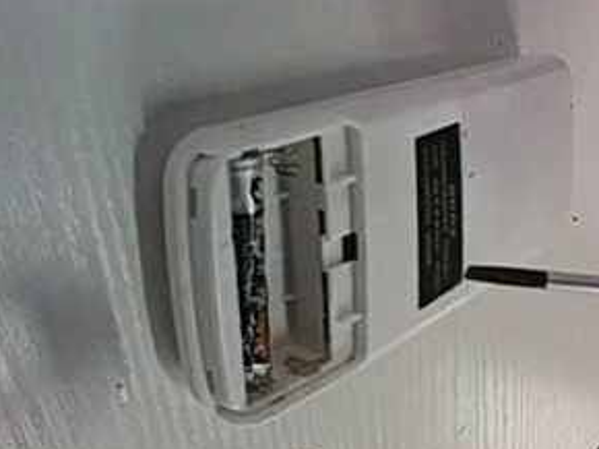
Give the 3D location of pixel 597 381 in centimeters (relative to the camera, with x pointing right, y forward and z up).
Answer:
(14.1, 30.8, -7.5)

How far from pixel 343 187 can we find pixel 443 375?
0.094m

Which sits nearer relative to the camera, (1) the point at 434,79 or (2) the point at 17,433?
(2) the point at 17,433

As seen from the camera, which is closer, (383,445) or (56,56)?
(56,56)

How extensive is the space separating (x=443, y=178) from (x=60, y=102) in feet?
0.264

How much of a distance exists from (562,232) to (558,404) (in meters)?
0.079

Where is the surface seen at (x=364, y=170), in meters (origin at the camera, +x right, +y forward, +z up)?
(0.012, 0.128, 0.010)

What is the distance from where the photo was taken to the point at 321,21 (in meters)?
0.138

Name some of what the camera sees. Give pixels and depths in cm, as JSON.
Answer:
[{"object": "remote control", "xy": [356, 228], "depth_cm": 13.0}]

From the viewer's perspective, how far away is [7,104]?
0.096 metres

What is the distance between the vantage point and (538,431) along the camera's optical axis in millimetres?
264

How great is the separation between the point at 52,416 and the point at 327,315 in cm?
5.3

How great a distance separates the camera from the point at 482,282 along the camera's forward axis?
0.167 metres

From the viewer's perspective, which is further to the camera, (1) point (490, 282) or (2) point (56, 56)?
(1) point (490, 282)

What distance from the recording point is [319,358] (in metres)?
0.134

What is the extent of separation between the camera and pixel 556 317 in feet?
0.827

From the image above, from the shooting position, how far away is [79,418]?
11.6 cm

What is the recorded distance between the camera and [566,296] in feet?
0.838
